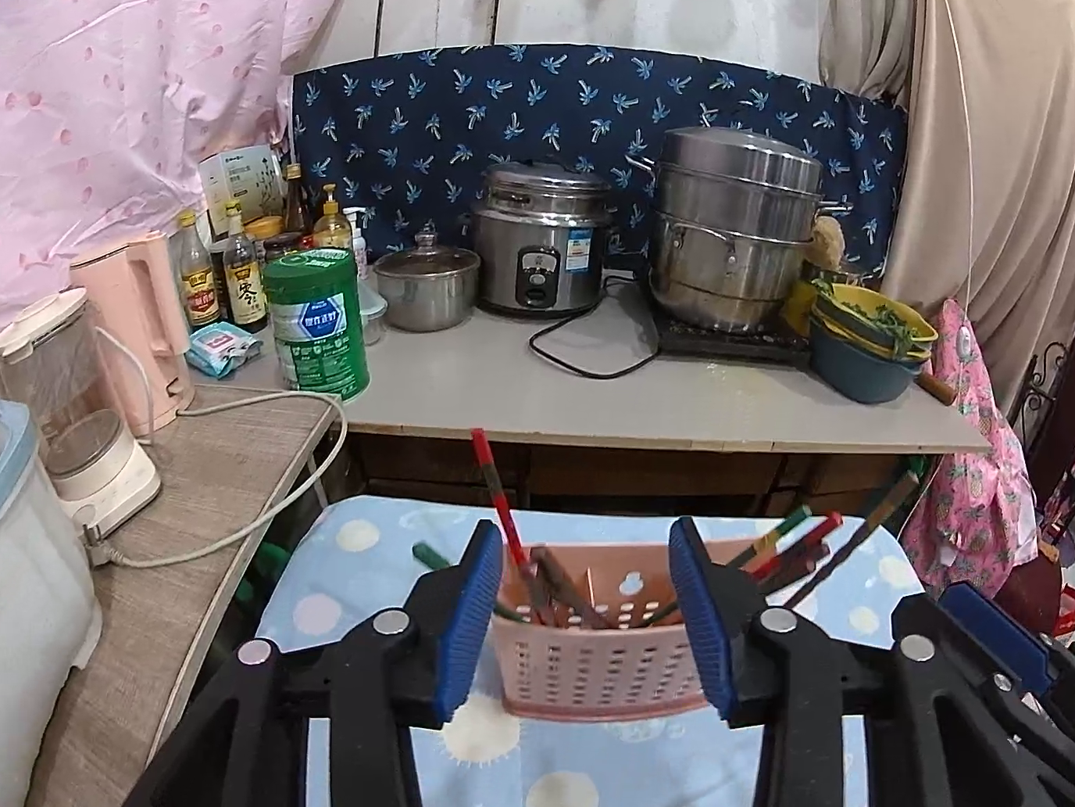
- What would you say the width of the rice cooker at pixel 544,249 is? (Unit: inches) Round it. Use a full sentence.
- The rice cooker at pixel 544,249 is approximately 9 in in width.
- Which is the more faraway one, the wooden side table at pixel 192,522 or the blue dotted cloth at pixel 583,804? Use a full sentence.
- Of the wooden side table at pixel 192,522 and the blue dotted cloth at pixel 583,804, the camera is farther from the wooden side table.
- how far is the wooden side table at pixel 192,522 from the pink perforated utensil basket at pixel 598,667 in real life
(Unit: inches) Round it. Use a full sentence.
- The distance separating the pink perforated utensil basket at pixel 598,667 and the wooden side table at pixel 192,522 is roughly 16 in.
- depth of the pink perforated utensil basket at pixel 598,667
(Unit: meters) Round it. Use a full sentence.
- From where the picture was taken, the pink perforated utensil basket at pixel 598,667 is about 0.26 m away.
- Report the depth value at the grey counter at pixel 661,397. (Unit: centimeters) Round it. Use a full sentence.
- The camera is separated from the grey counter at pixel 661,397 by 67 cm.
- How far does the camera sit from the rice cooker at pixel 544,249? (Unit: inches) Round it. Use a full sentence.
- The rice cooker at pixel 544,249 appears at a camera distance of 30 in.
